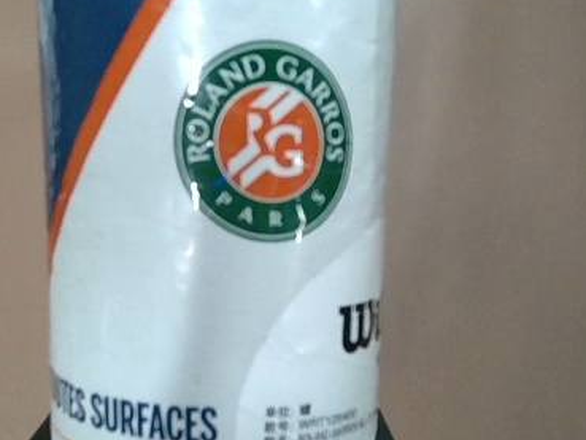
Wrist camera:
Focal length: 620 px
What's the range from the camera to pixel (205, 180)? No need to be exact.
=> 0.10 metres
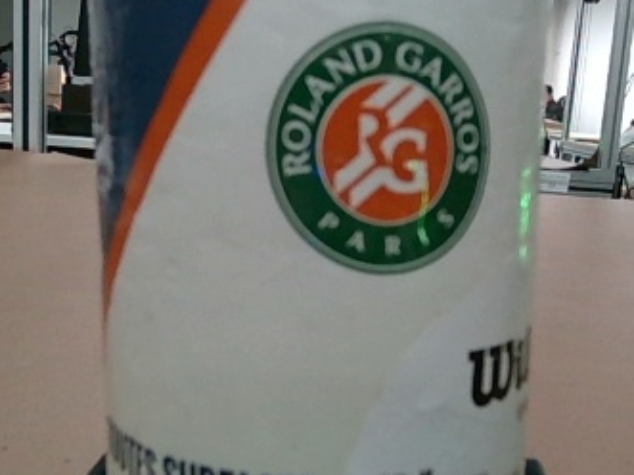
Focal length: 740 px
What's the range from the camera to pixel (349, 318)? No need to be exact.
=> 0.10 metres
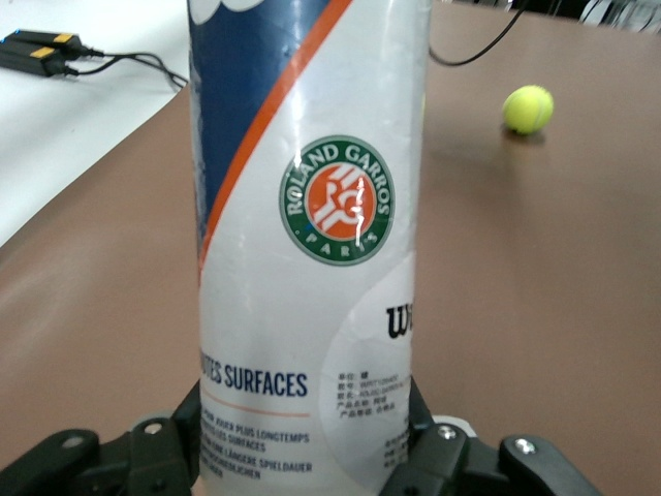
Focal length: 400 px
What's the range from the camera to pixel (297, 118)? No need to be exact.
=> 0.09 metres
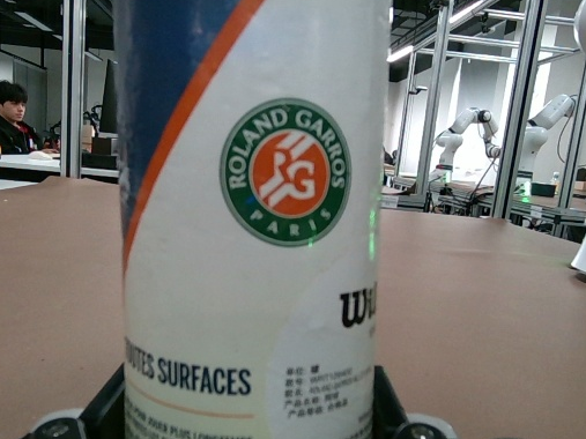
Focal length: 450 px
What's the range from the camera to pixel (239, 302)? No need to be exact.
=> 0.10 metres
